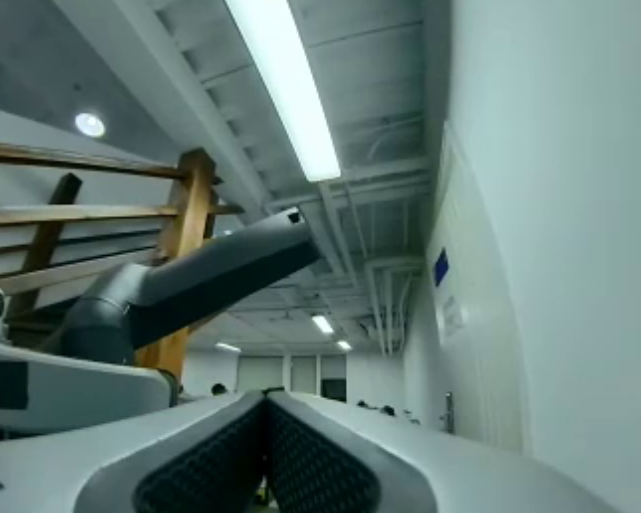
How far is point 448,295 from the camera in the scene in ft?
5.242

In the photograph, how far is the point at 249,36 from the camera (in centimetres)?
92.0

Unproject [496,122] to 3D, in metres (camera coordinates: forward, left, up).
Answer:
(0.766, -0.513, 0.370)

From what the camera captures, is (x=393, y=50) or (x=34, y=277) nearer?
(x=34, y=277)

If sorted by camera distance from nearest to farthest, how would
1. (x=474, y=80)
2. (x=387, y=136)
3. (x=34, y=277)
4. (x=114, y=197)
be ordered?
(x=34, y=277) < (x=474, y=80) < (x=387, y=136) < (x=114, y=197)

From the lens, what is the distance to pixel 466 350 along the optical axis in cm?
132.2

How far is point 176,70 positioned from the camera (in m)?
1.187

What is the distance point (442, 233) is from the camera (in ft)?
5.334

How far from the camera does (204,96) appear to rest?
1.439 m

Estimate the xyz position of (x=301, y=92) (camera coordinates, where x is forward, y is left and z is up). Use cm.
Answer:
(117.1, 6.4, 70.1)

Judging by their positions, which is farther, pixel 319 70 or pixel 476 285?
pixel 319 70

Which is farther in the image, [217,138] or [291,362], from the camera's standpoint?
[291,362]

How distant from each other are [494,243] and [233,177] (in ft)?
4.960

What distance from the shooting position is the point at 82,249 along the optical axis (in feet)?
6.870

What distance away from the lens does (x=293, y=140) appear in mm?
1418

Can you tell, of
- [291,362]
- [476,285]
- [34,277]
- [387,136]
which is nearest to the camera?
[34,277]

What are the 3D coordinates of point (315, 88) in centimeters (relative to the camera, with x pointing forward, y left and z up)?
(116.0, 0.4, 71.1)

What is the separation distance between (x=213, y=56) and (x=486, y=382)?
6.337 ft

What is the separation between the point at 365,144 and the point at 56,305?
8.372 ft

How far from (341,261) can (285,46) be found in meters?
2.180

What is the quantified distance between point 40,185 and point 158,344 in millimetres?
2008

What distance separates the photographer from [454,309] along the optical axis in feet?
4.910

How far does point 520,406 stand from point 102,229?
3123 mm
